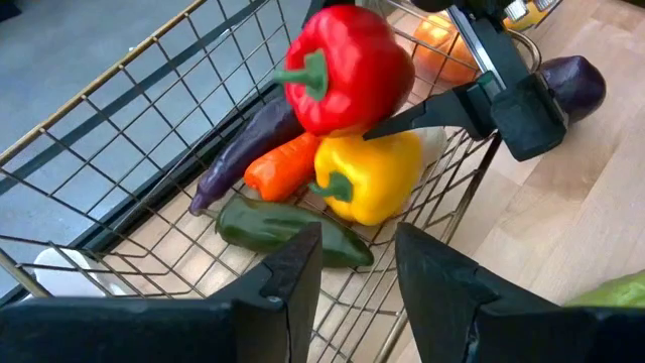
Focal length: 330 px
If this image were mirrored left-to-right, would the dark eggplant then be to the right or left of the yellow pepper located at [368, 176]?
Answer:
right
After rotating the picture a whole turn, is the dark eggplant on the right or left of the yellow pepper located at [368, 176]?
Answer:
left
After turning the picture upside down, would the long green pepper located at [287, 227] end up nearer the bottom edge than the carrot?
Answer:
no
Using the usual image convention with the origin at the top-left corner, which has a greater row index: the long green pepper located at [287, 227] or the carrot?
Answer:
the long green pepper
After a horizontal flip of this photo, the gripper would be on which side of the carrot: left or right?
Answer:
left
